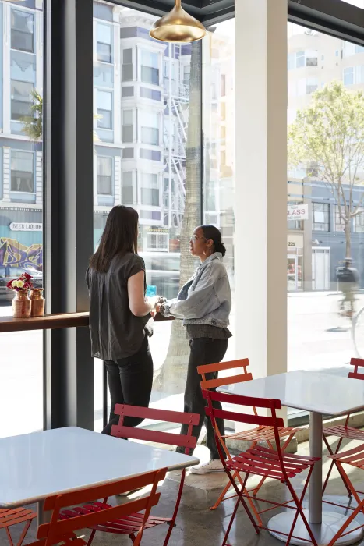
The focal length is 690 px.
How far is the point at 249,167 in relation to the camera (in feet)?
18.7

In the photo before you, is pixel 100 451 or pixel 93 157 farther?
pixel 93 157

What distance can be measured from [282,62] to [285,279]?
5.83 feet

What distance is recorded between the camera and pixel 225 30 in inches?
251

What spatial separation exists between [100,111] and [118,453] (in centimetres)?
336

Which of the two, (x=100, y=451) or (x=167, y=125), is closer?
(x=100, y=451)

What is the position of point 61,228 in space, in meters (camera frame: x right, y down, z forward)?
(-0.93, -0.34, 5.30)

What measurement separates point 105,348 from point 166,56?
2.84 m

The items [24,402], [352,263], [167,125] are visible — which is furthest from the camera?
[352,263]

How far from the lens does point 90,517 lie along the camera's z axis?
2271 mm

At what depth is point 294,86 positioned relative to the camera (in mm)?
6770

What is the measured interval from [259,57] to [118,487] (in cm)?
412

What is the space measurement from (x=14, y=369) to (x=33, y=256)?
0.85 m

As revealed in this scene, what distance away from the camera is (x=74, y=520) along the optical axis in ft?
7.32

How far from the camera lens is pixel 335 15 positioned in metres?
6.77

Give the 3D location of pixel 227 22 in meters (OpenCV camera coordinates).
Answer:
(0.42, -2.31, 6.37)

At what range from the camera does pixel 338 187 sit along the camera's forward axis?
7.18m

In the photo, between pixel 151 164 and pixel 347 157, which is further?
pixel 347 157

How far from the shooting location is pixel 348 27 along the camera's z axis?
7.12 meters

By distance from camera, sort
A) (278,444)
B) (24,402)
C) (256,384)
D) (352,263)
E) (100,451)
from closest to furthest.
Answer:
(100,451)
(278,444)
(256,384)
(24,402)
(352,263)

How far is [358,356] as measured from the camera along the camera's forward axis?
7.36 metres

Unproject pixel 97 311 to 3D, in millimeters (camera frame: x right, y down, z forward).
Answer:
(-576, 264, 4738)

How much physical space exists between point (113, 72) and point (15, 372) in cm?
253
